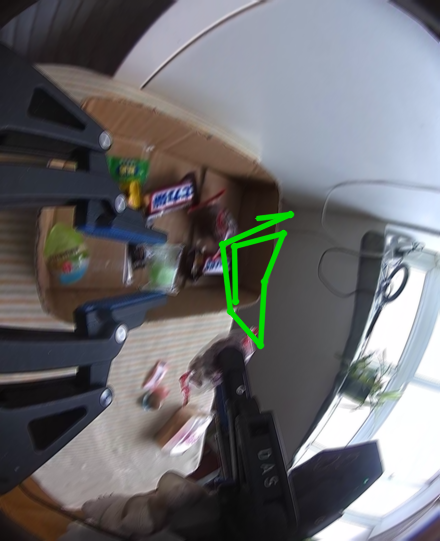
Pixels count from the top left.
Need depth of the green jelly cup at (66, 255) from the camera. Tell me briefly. Close to 13.7 centimeters.
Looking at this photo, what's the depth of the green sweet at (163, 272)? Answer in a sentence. It's about 11.6 centimeters away.
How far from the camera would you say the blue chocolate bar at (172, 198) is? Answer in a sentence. The depth is 19.7 centimeters.
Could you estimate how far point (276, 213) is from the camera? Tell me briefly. Maybe 26.5 centimeters.
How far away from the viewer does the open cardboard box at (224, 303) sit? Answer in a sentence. I'd say 24.1 centimeters.
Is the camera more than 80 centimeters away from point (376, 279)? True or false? false
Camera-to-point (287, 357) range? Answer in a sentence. It's roughly 65.4 centimeters from the lens.
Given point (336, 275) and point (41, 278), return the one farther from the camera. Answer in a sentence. Point (336, 275) is farther.
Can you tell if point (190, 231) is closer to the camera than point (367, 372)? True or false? true
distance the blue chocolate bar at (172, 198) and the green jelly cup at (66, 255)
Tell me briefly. roughly 11.3 centimeters
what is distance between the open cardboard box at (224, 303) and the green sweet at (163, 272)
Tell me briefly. About 13.5 centimeters.
